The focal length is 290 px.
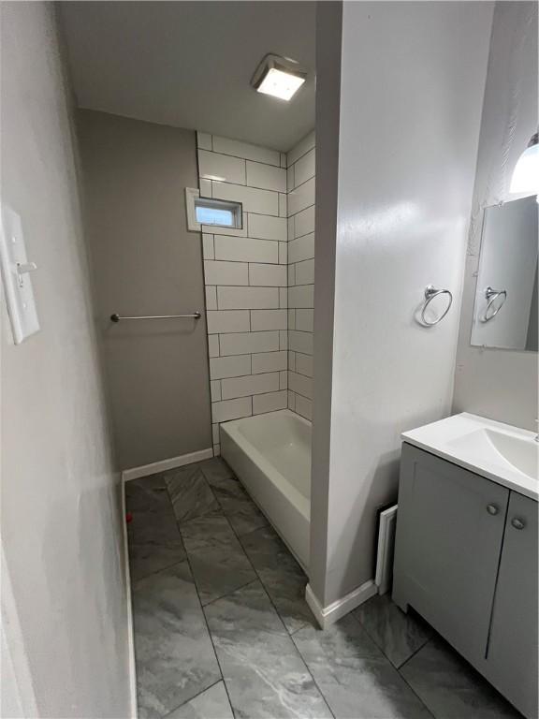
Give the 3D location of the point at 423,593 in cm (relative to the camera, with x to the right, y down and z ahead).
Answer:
(60, 91, 114)

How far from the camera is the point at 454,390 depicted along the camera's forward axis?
1416 millimetres

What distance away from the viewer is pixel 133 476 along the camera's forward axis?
7.22 feet

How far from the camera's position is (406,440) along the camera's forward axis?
1.13 metres

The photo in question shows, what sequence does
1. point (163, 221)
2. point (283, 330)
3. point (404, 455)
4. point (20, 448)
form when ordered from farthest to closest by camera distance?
point (283, 330), point (163, 221), point (404, 455), point (20, 448)

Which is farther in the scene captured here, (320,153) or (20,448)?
(320,153)

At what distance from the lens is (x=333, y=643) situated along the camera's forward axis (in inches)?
45.3

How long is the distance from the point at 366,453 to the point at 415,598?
0.62 m

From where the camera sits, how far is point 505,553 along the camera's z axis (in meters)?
0.87

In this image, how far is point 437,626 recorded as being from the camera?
3.63 feet

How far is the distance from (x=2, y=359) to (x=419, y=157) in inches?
52.5

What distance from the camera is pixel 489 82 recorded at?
118 centimetres

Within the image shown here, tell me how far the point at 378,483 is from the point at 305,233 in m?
1.76

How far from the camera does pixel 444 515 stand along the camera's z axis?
103 cm

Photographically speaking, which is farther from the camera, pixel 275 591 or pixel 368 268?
pixel 275 591

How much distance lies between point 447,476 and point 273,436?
1645 mm

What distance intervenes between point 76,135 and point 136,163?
609mm

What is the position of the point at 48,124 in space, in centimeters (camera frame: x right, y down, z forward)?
(-46, -49, 61)

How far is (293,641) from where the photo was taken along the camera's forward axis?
1157 millimetres

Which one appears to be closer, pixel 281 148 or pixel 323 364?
pixel 323 364

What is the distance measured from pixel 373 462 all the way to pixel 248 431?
1.39 meters

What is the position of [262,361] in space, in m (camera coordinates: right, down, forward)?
(-0.06, 0.02, 2.53)

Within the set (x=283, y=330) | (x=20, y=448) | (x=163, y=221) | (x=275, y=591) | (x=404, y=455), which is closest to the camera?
(x=20, y=448)
